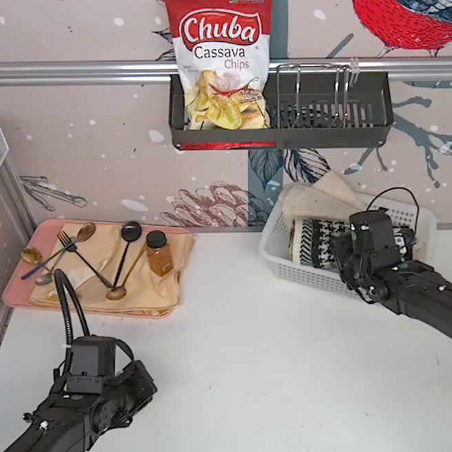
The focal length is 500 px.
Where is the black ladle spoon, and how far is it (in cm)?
(131, 232), 121.6 cm
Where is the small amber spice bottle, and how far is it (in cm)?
(160, 261), 109.9 cm
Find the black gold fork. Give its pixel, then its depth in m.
(65, 241), 1.202 m
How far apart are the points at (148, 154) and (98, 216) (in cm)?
22.1
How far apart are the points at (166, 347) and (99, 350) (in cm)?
33.0
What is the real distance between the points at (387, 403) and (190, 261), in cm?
53.4
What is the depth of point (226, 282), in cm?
111.4
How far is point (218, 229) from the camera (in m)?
1.278
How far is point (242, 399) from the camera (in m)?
0.948
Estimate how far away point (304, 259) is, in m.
0.991
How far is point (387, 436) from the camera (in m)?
0.927
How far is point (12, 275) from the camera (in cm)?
113.6
